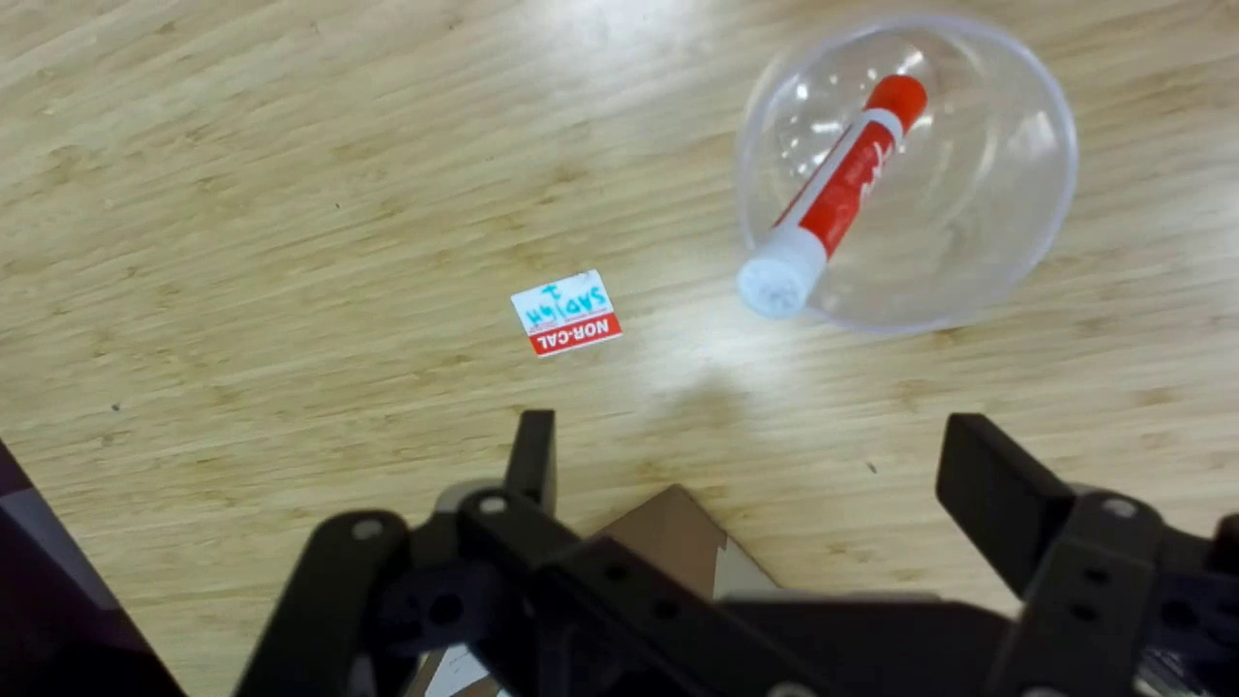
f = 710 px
Query: How far does the camera sit from the cardboard box in centimeters? Number only.
Result: 37.2
Query: How far does the camera sit from the small label in centimeters? Number only.
Result: 37.1
Query: Quick check: width of the small label in centimeters? Number only.
Result: 5.0
